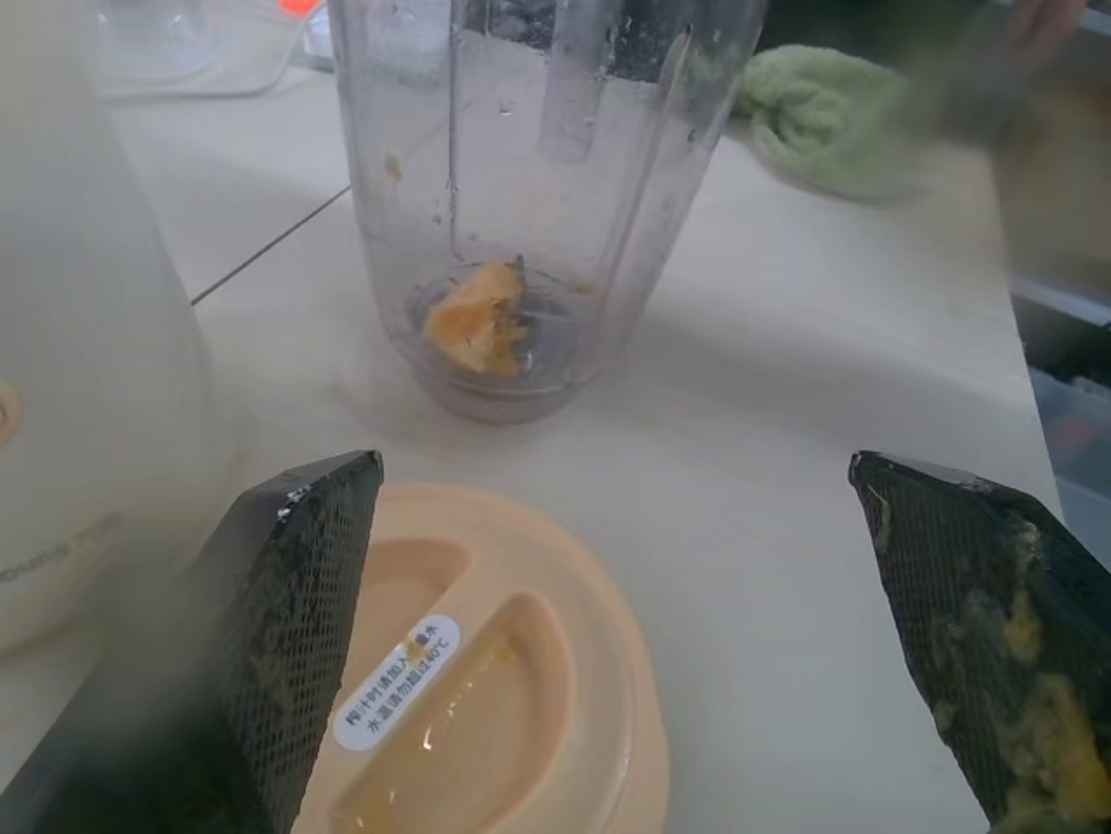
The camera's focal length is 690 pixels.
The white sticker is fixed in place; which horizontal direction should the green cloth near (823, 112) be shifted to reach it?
left
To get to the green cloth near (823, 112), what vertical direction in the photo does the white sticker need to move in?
up
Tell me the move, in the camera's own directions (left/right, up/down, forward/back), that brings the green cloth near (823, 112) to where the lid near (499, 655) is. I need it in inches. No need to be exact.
left 8, then down 11, then back 11
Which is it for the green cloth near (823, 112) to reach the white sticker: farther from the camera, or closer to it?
closer
